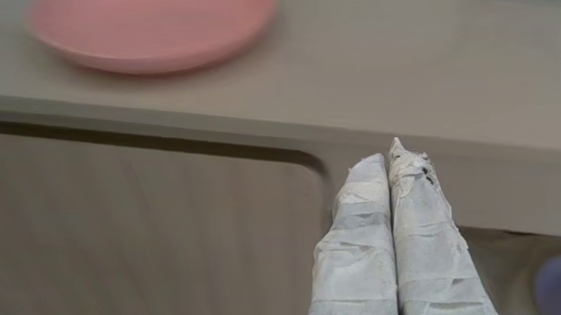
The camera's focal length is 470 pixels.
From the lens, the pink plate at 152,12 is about 476 millimeters away.
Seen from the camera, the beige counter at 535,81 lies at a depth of 372 millimeters.
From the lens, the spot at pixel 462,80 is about 376 millimeters away.
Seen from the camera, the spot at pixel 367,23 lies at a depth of 454 millimeters.
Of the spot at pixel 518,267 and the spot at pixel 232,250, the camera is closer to the spot at pixel 232,250.
